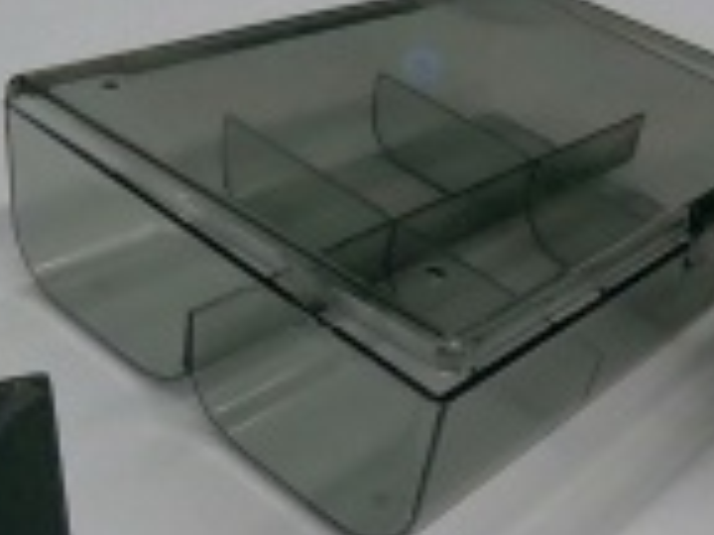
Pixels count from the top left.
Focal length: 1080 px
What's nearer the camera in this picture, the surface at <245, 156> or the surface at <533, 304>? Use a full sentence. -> The surface at <245, 156> and the surface at <533, 304> differ in depth, and the closer of them is the surface at <533, 304>.
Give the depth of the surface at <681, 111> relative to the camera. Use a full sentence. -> The distance from the camera to the surface at <681, 111> is 30.9 cm.
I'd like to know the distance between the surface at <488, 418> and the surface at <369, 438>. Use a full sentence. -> Going straight from the surface at <488, 418> to the surface at <369, 438> covers 2.3 cm.
